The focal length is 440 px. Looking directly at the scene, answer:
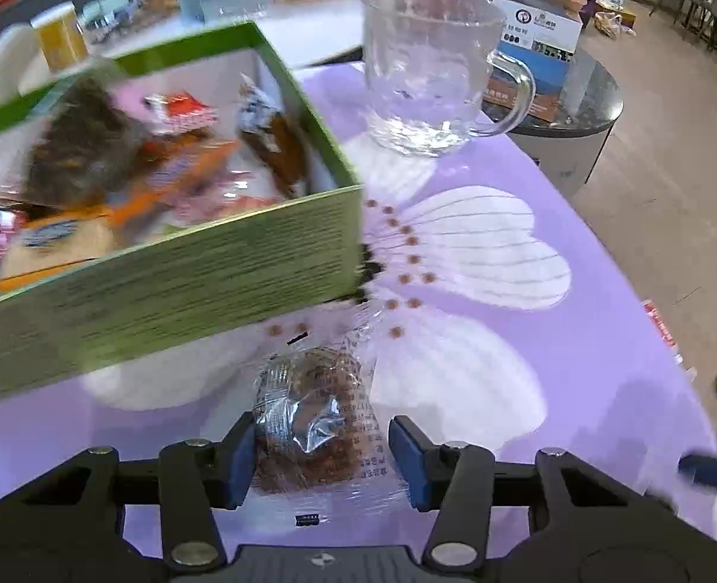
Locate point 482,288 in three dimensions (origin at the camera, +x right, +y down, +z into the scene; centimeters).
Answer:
(6.4, -0.2, 22.4)

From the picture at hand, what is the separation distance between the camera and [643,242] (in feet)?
3.287

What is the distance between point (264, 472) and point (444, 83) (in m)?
0.221

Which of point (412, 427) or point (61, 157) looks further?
point (61, 157)

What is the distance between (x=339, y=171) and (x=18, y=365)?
0.172 m

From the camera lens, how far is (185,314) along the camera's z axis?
17.9 cm

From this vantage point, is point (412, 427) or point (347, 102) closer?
point (412, 427)

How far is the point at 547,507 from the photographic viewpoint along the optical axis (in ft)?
0.232

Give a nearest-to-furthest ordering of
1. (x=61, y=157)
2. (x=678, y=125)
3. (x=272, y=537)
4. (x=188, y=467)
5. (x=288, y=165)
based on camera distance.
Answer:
1. (x=188, y=467)
2. (x=272, y=537)
3. (x=61, y=157)
4. (x=288, y=165)
5. (x=678, y=125)

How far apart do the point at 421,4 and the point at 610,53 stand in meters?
2.415

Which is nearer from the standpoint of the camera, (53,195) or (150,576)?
(150,576)

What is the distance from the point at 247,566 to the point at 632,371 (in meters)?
0.216

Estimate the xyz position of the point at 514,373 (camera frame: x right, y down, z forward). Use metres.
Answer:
(0.074, 0.038, 0.197)

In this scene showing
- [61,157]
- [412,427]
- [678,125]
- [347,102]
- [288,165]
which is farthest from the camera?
[678,125]

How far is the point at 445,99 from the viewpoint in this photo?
244 mm

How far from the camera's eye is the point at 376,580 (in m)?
0.052

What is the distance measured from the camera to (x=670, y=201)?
113.0cm

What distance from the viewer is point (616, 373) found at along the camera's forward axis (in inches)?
7.79

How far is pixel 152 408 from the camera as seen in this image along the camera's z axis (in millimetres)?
179

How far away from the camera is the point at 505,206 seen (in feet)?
0.856

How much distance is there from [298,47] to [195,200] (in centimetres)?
50.7

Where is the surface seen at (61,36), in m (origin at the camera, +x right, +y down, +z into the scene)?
(-0.511, -0.470, 0.558)

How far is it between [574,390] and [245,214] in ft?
0.547
